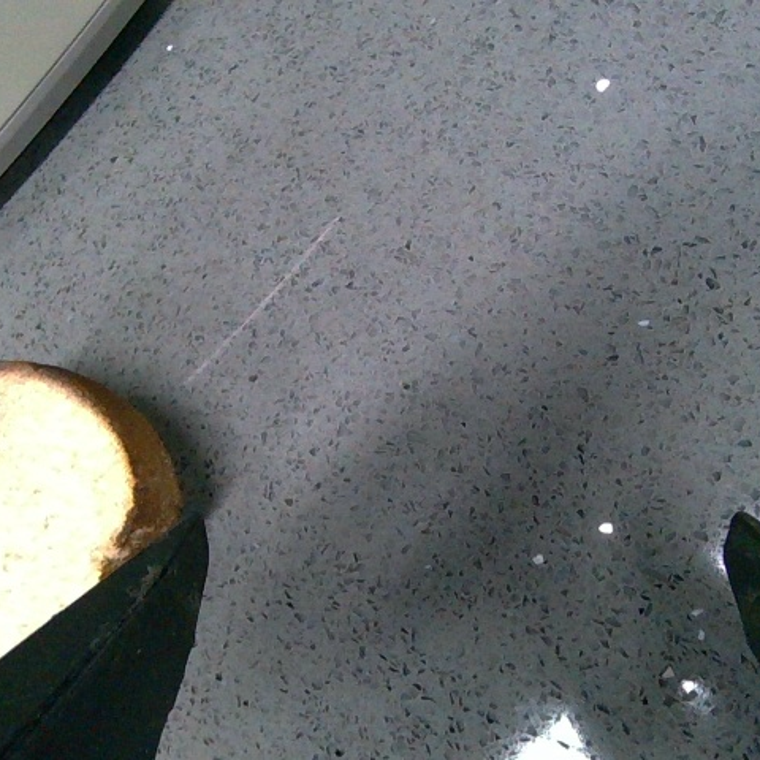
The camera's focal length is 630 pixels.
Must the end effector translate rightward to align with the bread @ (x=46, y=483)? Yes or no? no
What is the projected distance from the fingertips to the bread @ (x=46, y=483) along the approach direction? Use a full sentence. The along-axis distance from the fingertips to the bread @ (x=46, y=483) works out to 6.6 centimetres.
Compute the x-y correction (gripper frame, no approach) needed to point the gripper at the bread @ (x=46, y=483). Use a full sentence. Aligning the claw with the bread @ (x=46, y=483) in the tool frame takes 11.1 centimetres left and 4.5 centimetres down.
